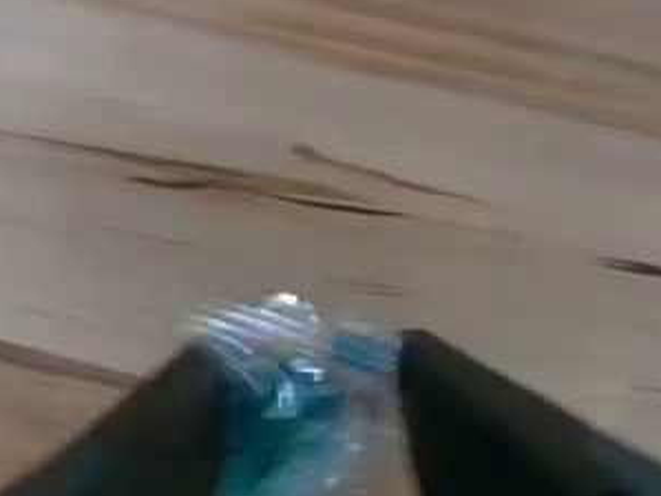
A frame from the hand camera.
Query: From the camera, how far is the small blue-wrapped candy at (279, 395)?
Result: Looks like 97 mm.
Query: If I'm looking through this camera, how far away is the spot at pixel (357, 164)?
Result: About 96 mm.
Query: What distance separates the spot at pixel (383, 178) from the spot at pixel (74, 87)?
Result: Approximately 43 mm.
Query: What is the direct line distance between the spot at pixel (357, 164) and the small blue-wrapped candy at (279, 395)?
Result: Somewhere around 33 mm.
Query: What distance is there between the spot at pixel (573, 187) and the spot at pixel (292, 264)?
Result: That's roughly 38 mm.
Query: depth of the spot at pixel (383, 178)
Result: Somewhere near 96 mm.
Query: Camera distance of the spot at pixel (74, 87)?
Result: It's about 92 mm away.
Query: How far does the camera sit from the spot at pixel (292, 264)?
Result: The spot at pixel (292, 264) sits about 102 mm away.
